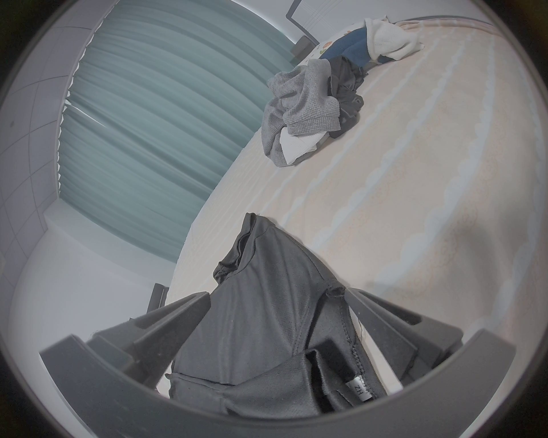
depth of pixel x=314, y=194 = 20.3 centimeters.
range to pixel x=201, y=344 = 22.9 centimeters.
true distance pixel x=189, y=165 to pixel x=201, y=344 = 155.1 centimeters.
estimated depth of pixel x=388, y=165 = 12.9 centimeters.
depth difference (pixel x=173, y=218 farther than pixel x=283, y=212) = 144.0 centimeters.
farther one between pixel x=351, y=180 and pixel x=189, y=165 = Pixel x=189, y=165.
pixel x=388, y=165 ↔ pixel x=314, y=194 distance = 10.1 centimeters.
